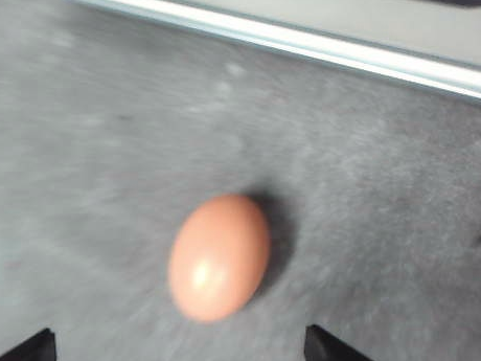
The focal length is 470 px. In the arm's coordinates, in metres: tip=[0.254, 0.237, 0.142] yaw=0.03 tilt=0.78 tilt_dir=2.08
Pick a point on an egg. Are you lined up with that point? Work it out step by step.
Egg: pixel (219, 256)
Spot straight below the gripper: (279, 358)
Error right in the image ~ -0.014 m
Error up in the image ~ 0.039 m
Image right, in the arm's axes = (cos(yaw), sin(yaw)) = (cos(0.03), sin(0.03)) = (1.000, 0.030)
Image up, in the arm's axes = (-sin(yaw), cos(yaw)) = (-0.030, 1.000)
Move = error right * image right + error up * image up = -0.014 * (1.000, 0.030) + 0.039 * (-0.030, 1.000) = (-0.015, 0.039) m
Target = tip + move = (0.254, 0.237) + (-0.015, 0.039) = (0.239, 0.276) m
Distance to move = sqrt((-0.015)**2 + 0.039**2) = 0.042 m
Lined up (within 0.02 m)? 0.042 >= 0.02, so no
